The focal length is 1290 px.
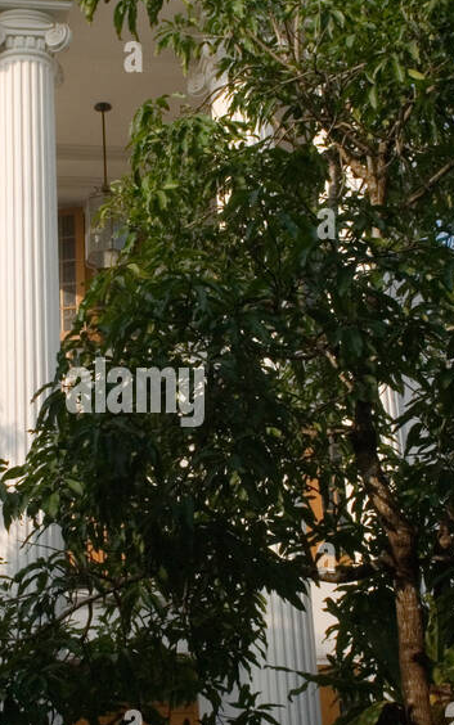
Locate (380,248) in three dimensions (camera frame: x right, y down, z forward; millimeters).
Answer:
(880, -652, 7600)

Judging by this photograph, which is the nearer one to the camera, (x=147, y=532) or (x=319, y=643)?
(x=147, y=532)

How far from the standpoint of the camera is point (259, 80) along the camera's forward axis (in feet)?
29.0

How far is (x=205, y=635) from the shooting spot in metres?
7.34

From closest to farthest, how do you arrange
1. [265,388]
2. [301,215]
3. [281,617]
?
[265,388]
[301,215]
[281,617]

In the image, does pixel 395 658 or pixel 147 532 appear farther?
pixel 395 658

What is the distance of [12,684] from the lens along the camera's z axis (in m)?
6.49

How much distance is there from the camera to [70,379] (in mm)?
7100

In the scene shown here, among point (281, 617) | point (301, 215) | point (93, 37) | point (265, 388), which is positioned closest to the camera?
point (265, 388)

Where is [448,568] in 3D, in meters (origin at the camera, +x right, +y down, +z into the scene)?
(1.30, 1.22, 7.63)

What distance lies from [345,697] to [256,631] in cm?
96

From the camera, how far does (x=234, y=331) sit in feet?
20.8

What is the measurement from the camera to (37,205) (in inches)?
523

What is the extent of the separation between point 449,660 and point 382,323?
5.14 m

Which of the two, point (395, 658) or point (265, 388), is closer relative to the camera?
point (265, 388)

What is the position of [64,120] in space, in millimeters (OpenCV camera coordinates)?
(-2292, -3407, 18307)

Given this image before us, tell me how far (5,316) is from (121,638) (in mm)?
6028

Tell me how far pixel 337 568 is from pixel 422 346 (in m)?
2.20

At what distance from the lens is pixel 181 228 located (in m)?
8.31

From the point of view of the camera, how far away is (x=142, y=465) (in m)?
6.35

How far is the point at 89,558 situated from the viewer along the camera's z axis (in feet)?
25.5

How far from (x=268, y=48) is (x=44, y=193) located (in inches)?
197

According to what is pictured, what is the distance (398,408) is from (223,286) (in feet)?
23.7
